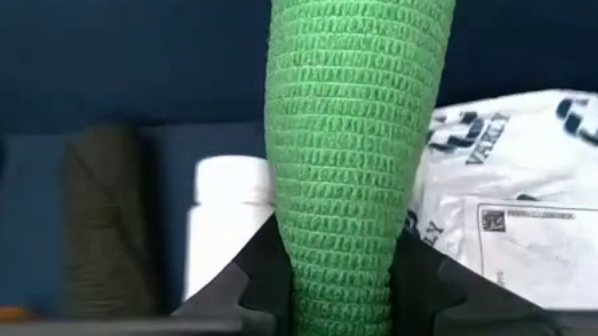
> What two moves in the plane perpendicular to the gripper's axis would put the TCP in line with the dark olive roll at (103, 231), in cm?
left: 8.5 cm; down: 4.3 cm
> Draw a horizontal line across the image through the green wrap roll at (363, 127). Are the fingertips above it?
no
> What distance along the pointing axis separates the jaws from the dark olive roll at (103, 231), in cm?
6.3 cm
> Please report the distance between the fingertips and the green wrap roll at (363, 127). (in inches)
1.7 in
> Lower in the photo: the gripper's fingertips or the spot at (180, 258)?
the spot at (180, 258)
